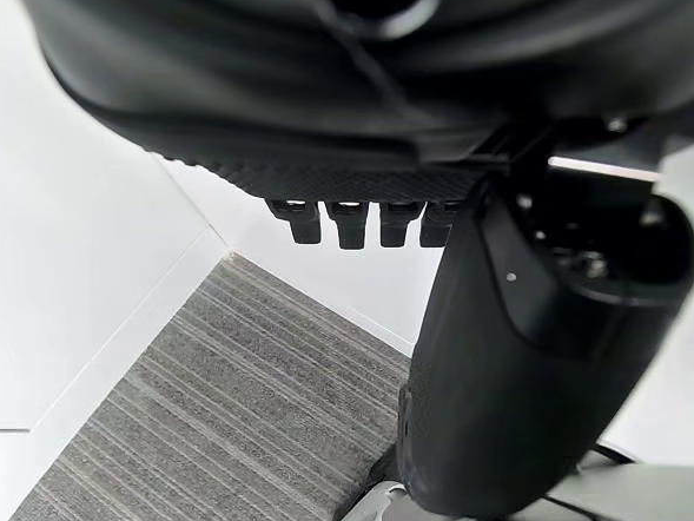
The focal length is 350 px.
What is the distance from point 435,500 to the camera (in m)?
0.075

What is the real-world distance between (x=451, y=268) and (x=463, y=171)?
0.055 ft

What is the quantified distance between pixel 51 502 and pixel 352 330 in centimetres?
55.5

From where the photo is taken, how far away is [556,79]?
1.78 inches

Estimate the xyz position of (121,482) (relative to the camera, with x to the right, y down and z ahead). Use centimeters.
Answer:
(-36.2, 35.9, 57.0)

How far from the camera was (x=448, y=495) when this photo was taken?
72mm

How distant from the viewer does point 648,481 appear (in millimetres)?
68

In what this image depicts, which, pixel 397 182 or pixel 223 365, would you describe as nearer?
pixel 397 182

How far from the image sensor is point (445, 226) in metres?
0.107

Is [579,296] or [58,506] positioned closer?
[579,296]

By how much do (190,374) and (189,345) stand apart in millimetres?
51

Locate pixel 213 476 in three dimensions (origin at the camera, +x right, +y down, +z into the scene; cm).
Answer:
(-21.5, 35.1, 56.6)

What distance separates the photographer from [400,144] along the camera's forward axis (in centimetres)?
5.6

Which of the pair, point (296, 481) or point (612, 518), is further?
point (296, 481)

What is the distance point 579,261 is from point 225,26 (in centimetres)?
5.4

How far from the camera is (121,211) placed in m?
0.471

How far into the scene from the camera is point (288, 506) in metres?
0.543

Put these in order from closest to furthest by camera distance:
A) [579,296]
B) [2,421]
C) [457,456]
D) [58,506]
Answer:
[579,296] < [457,456] < [2,421] < [58,506]

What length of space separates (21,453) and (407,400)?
705 millimetres

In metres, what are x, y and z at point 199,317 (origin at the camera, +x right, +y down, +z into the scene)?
(-0.274, 0.108, 0.677)

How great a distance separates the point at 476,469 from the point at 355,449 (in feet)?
1.885

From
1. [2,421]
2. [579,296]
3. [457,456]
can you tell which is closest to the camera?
[579,296]

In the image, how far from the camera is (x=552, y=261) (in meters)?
0.046
